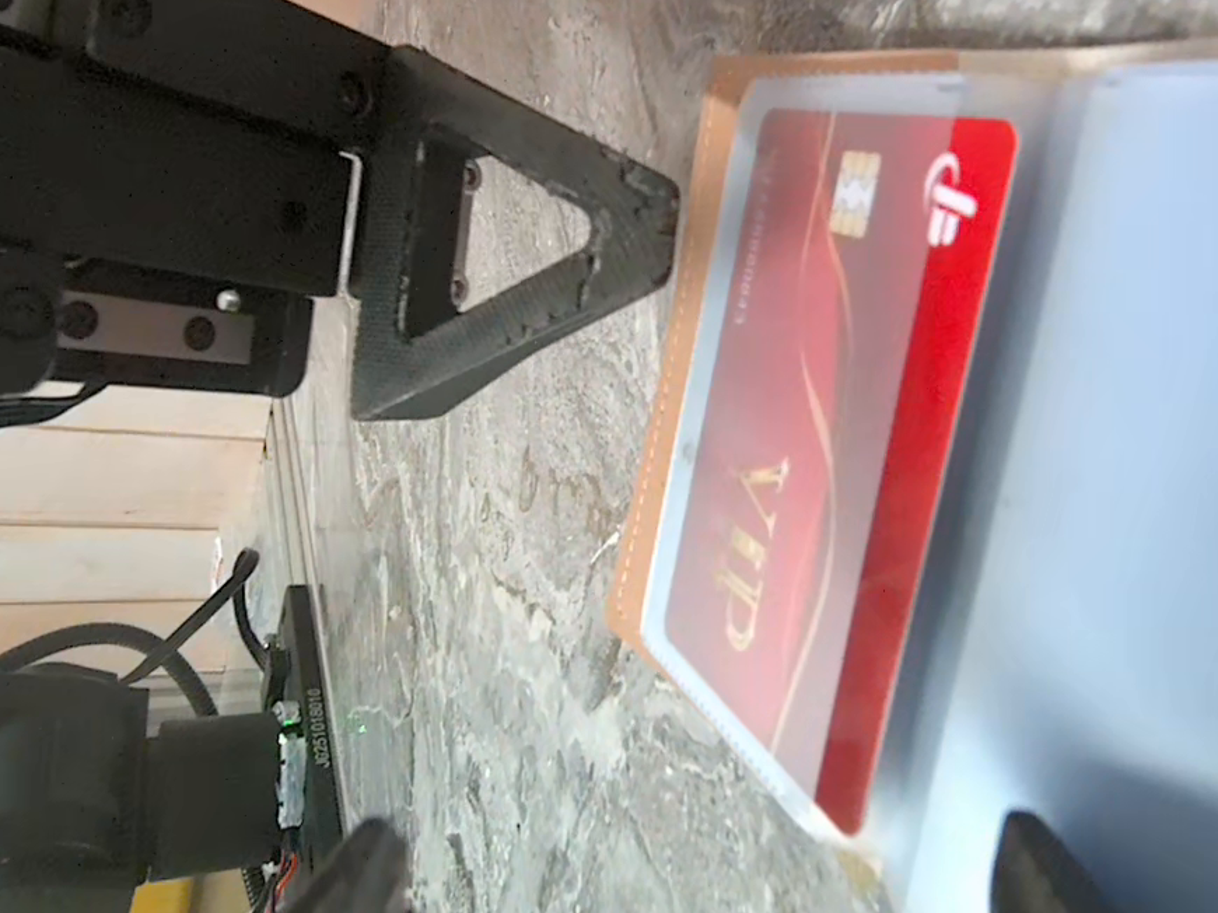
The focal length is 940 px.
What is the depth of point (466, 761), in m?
0.276
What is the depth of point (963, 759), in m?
0.115
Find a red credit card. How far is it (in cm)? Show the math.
Location: (872, 192)
Opposite edges: (764, 744), (892, 115)
Span in pixels = √((892 - 764)² + (744 - 115)²) = 642 px
Actual span ≈ 8.6 cm
Distance from the camera = focal length · actual span / span in pixels = 940 · 8.6 / 642 = 12.6 cm
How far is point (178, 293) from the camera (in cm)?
16.1
